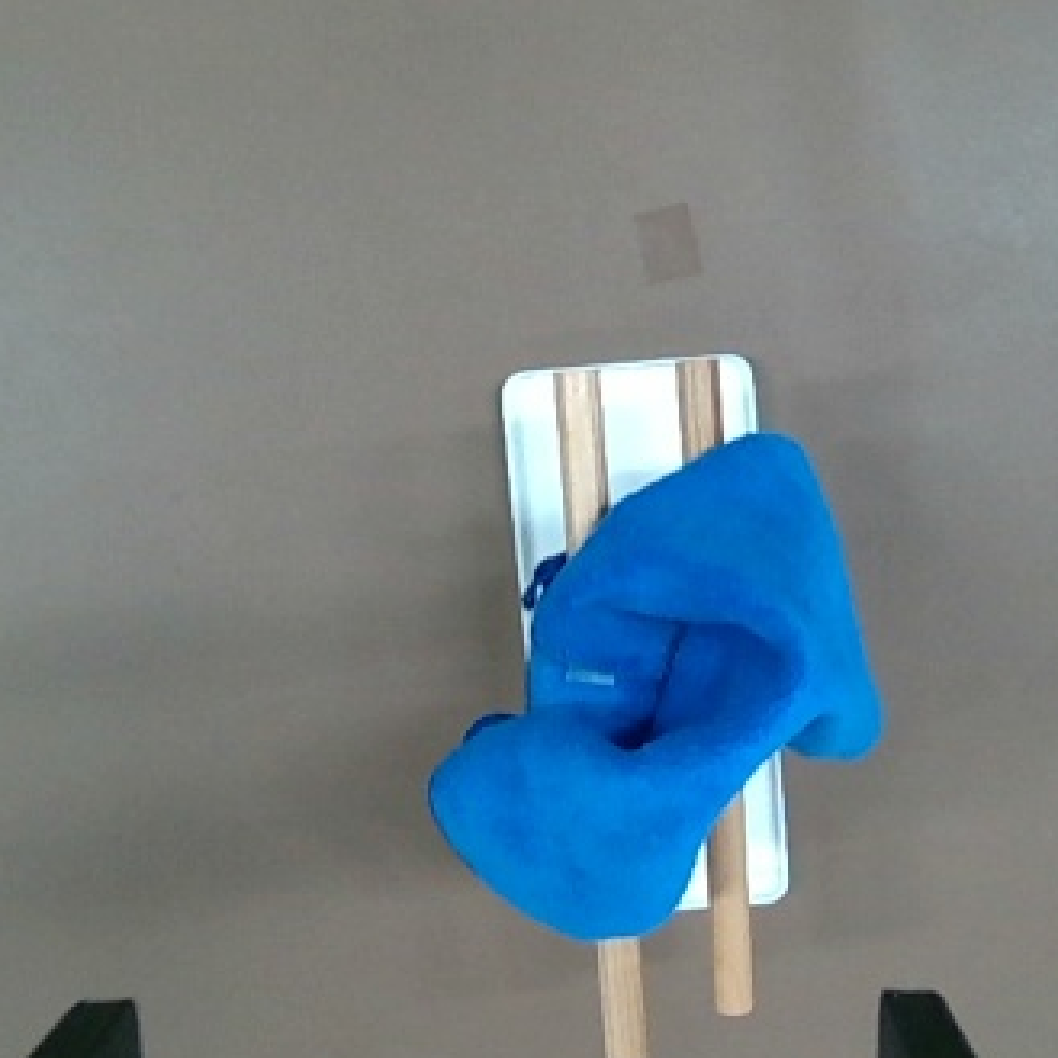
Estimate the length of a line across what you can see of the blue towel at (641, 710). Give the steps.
Physical size ≈ 16.5 cm
Endpoints: (464, 860), (838, 546)
Size in pixels = √((838 − 464)² + (860 − 546)²) = 488 px
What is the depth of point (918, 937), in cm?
56.1
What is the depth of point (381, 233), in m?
0.524
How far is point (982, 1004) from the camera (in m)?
0.564
